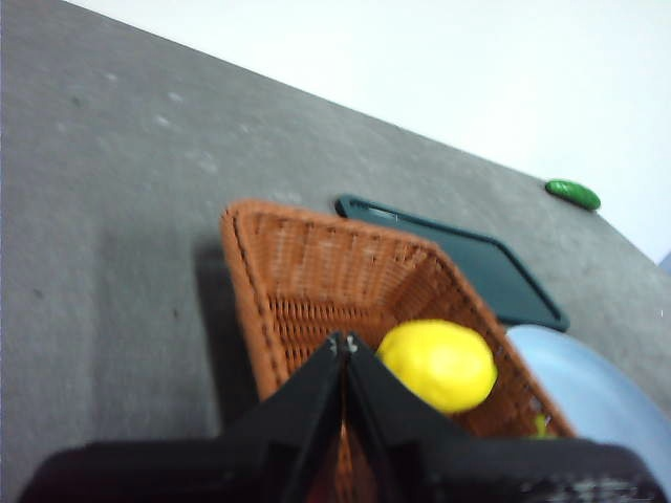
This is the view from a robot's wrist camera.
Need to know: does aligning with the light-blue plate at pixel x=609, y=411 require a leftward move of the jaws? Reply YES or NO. NO.
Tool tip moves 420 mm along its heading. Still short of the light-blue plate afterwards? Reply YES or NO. NO.
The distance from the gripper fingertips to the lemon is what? Around 161 mm.
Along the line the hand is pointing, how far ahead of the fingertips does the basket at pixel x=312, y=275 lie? Around 206 mm.
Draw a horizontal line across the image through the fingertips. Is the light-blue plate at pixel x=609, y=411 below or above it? Below.
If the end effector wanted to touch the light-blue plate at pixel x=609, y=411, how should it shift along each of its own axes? Right by 250 mm, then down by 225 mm, then forward by 254 mm.
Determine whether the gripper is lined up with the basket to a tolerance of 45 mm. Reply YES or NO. NO.
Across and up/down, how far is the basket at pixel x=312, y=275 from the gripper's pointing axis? Left by 22 mm, then down by 66 mm.
